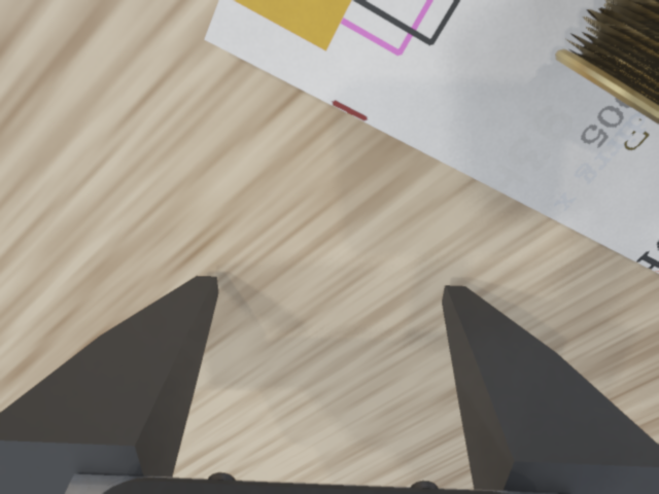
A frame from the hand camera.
Estimate the camera's range to pixel (437, 389).
=> 0.187 meters
From where this photo was taken, how far away is pixel (375, 223)?
=> 0.146 meters
Tell me which of pixel (209, 462) and pixel (310, 27) sits nearer to the lens.
=> pixel (310, 27)
What's the depth to pixel (261, 467)?
=> 0.211 meters
Pixel (521, 231) is how far from the camera?
=> 0.149 meters
